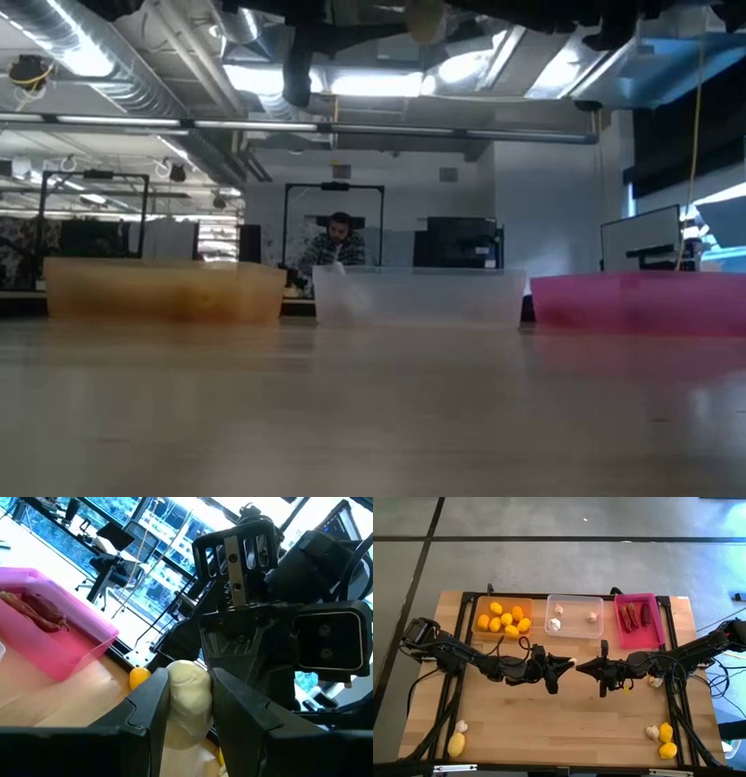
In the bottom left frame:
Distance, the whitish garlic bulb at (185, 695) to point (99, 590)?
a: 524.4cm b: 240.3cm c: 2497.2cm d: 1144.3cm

b: 240.3cm

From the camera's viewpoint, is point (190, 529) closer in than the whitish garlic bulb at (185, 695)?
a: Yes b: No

b: No

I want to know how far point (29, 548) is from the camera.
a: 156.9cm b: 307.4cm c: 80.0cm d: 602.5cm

b: 307.4cm

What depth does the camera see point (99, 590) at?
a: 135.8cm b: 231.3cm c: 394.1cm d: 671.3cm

b: 231.3cm

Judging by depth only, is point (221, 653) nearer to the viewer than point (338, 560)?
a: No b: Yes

b: Yes

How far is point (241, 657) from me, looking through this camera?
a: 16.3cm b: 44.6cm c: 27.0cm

a: 16.3cm

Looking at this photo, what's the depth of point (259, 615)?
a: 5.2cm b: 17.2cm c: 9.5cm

b: 17.2cm

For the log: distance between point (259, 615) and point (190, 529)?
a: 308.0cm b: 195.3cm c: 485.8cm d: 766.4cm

a: 308.0cm

